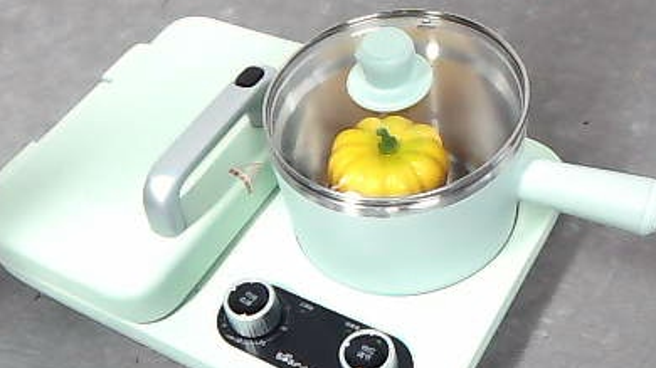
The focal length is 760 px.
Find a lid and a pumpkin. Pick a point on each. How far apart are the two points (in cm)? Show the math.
Lid: at (428, 68), depth ~ 43.2 cm
Pumpkin: at (391, 157), depth ~ 48.1 cm
Offset across the image ~ 4.6 cm
Depth offset = 48.1 - 43.2 = 4.9 cm
Total distance = sqrt(offset across the image**2 + depth offset**2) = sqrt(4.6**2 + 4.9**2) = 6.7 cm
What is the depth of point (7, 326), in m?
0.57
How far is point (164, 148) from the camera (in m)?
0.53
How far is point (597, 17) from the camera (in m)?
0.69
